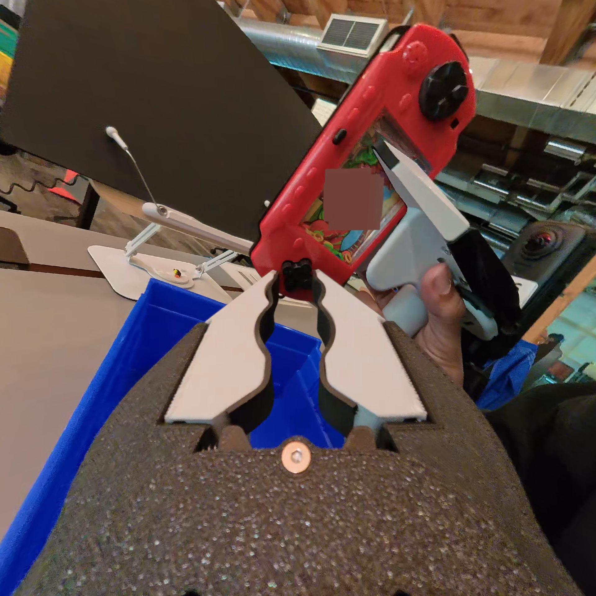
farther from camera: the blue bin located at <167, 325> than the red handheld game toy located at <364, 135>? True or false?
True.
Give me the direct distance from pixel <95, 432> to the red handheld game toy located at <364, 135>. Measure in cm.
22.2 centimeters.
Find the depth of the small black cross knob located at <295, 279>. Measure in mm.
149 millimeters.
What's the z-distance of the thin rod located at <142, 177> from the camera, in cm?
29.1 centimeters.
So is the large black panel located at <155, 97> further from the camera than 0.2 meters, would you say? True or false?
True.
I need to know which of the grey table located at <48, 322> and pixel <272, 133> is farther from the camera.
Pixel <272, 133>.
